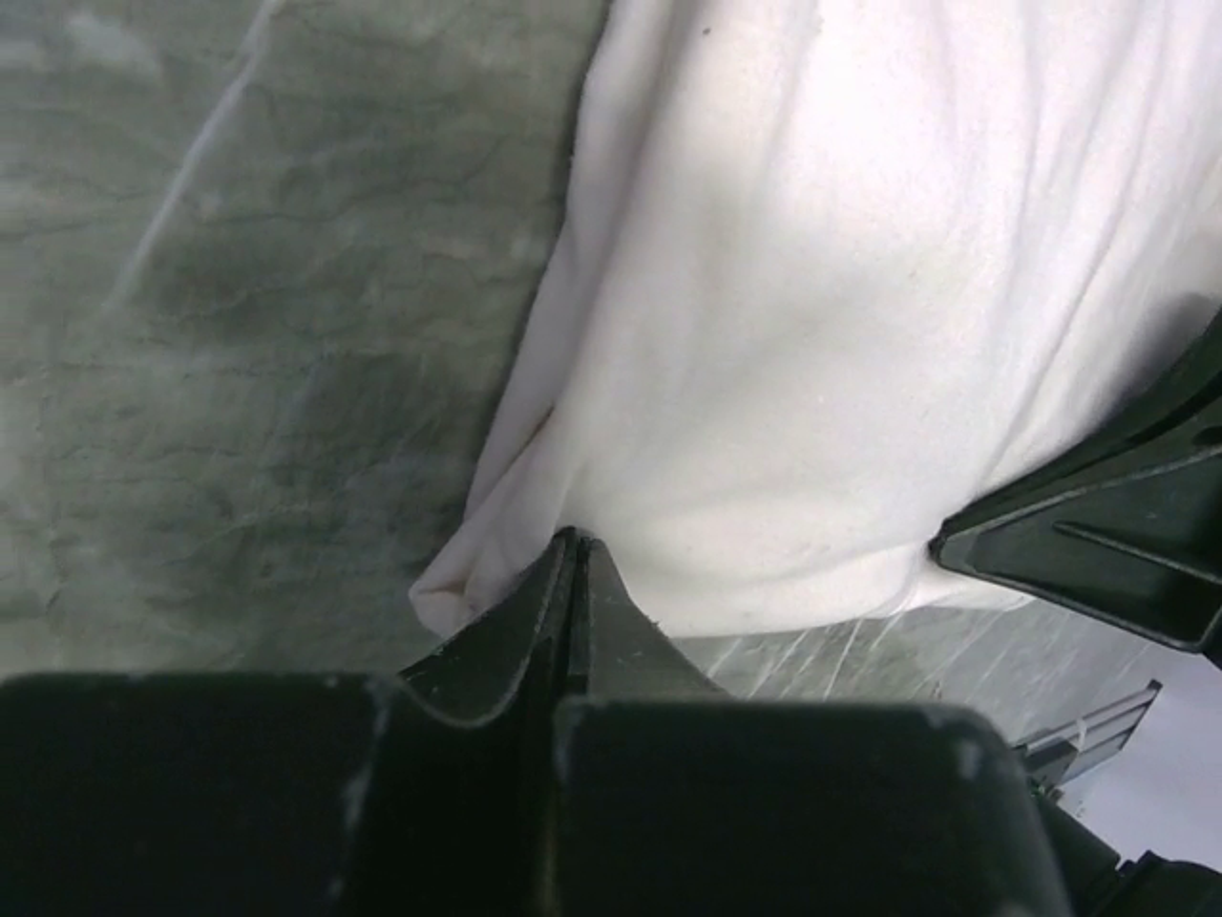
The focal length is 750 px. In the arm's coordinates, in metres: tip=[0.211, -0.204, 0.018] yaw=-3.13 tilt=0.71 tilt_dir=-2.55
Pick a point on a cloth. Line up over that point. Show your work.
Cloth: pixel (881, 247)
Spot straight below the gripper: (555, 531)
Offset right in the picture ~ 0.053 m
Offset up in the picture ~ 0.056 m
Picture right, in the arm's axes = (cos(yaw), sin(yaw)) = (cos(-3.13), sin(-3.13)) = (-1.000, -0.012)
Picture up, in the arm's axes = (-sin(yaw), cos(yaw)) = (0.012, -1.000)
Move = offset right * picture right + offset up * picture up = 0.053 * (-1.000, -0.012) + 0.056 * (0.012, -1.000) = (-0.052, -0.057) m
Goal = tip + move = (0.211, -0.204) + (-0.052, -0.057) = (0.159, -0.261) m
Distance to move = sqrt((-0.052)**2 + (-0.057)**2) = 0.077 m
Lined up to begin with (within 0.02 m)? 0.077 >= 0.02, so no
